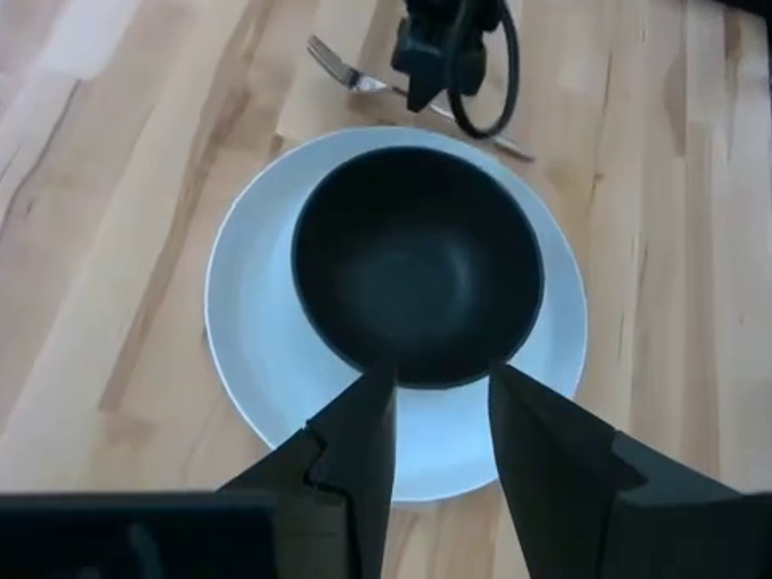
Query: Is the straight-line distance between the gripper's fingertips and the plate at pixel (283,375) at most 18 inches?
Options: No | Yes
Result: Yes
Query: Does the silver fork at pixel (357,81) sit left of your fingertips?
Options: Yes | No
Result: Yes
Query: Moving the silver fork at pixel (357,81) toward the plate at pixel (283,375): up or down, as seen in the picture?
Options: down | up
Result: down
